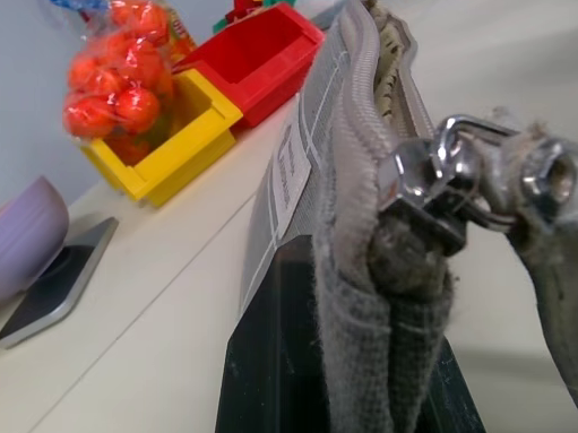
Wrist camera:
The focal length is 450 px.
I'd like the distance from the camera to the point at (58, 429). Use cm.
21.3 cm.

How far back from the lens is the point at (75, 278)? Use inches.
13.3 in.

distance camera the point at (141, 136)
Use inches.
15.7 in.

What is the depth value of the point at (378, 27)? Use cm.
10.6 cm.

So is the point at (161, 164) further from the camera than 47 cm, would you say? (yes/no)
No.

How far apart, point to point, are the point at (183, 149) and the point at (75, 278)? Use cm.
13.6 cm.

